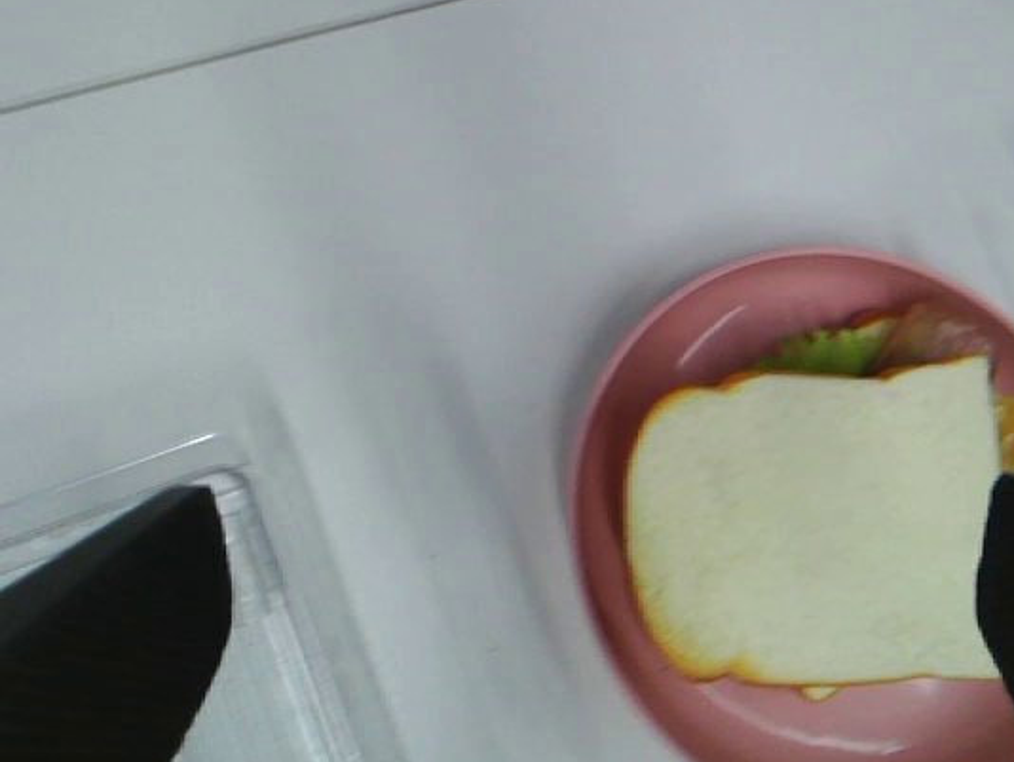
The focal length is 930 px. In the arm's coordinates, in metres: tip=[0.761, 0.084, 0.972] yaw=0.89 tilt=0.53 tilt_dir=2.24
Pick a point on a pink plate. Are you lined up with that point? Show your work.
Pink plate: pixel (908, 740)
Where the gripper would land: (512, 476)
Offset right in the picture: about 0.149 m
Offset up in the picture: about -0.095 m
Picture right, in the arm's axes = (cos(yaw), sin(yaw)) = (cos(0.89), sin(0.89)) = (0.629, 0.777)
Picture up, in the arm's axes = (-sin(yaw), cos(yaw)) = (-0.777, 0.629)
Move = offset right * picture right + offset up * picture up = 0.149 * (0.629, 0.777) + (-0.095) * (-0.777, 0.629) = (0.168, 0.056) m
New position = tip + move = (0.761, 0.084) + (0.168, 0.056) = (0.929, 0.140) m
Length of the move = sqrt(0.168^2 + 0.056^2) = 0.177 m
Lined up (within 0.02 m)? 0.177 >= 0.02, so no
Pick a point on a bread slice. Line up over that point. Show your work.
Bread slice: pixel (807, 512)
Where the gripper would land: (512, 476)
Offset right in the picture: about 0.100 m
Offset up in the picture: about -0.010 m
Picture right, in the arm's axes = (cos(yaw), sin(yaw)) = (cos(0.89), sin(0.89)) = (0.629, 0.777)
Picture up, in the arm's axes = (-sin(yaw), cos(yaw)) = (-0.777, 0.629)
Move = offset right * picture right + offset up * picture up = 0.100 * (0.629, 0.777) + (-0.010) * (-0.777, 0.629) = (0.071, 0.071) m
New position = tip + move = (0.761, 0.084) + (0.071, 0.071) = (0.832, 0.155) m
Length of the move = sqrt(0.071^2 + 0.071^2) = 0.100 m
Already lined up (within 0.02 m)? 0.100 >= 0.02, so no
